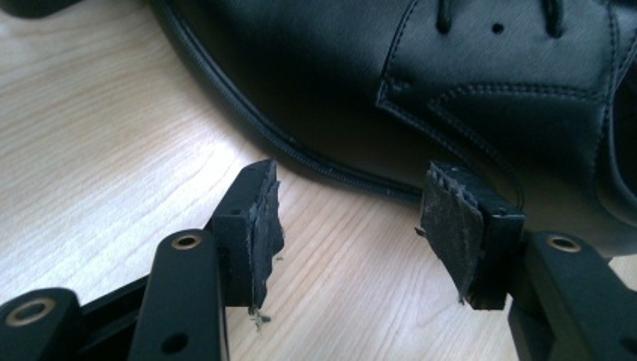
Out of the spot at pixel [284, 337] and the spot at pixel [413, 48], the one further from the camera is the spot at pixel [284, 337].
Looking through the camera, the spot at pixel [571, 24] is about 11 cm away.
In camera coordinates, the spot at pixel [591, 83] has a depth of 10 cm.
